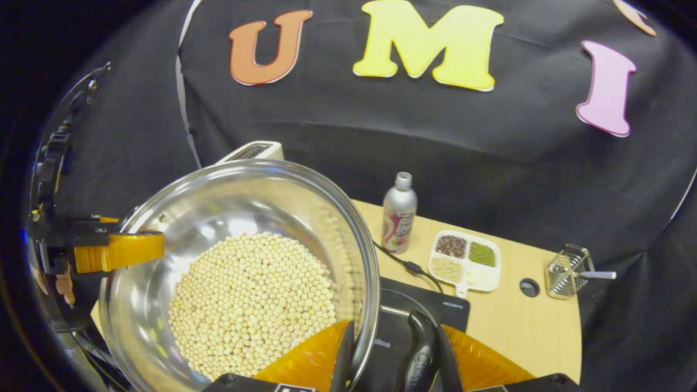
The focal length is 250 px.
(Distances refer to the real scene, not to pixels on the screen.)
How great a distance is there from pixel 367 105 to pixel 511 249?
0.55 meters

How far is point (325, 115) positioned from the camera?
0.68 metres

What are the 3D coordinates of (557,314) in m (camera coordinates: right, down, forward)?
(0.412, 0.256, 0.305)

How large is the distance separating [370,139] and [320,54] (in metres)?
0.32

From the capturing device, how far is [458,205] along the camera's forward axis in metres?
0.66

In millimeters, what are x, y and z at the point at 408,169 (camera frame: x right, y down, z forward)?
(163, -87, 670)

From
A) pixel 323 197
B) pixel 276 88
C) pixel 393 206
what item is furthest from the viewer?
pixel 276 88

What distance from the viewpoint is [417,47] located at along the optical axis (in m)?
0.48

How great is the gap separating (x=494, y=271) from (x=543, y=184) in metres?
0.31

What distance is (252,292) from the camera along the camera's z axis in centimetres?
19.8

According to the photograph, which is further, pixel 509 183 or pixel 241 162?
pixel 509 183

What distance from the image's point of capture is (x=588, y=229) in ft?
1.52

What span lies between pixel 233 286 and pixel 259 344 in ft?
0.23

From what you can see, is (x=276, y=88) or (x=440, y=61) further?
(x=276, y=88)

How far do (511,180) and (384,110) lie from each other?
0.39 metres

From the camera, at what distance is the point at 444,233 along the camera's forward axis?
1.765ft

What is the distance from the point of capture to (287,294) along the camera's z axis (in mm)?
195

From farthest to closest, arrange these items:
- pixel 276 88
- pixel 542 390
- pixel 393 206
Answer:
pixel 276 88 > pixel 393 206 > pixel 542 390

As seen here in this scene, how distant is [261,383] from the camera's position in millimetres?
58

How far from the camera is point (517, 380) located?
0.05 metres

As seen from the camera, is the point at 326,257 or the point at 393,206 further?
the point at 393,206

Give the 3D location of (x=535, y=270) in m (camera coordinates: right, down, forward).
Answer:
(0.415, 0.178, 0.415)

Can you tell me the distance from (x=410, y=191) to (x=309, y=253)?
0.891 feet
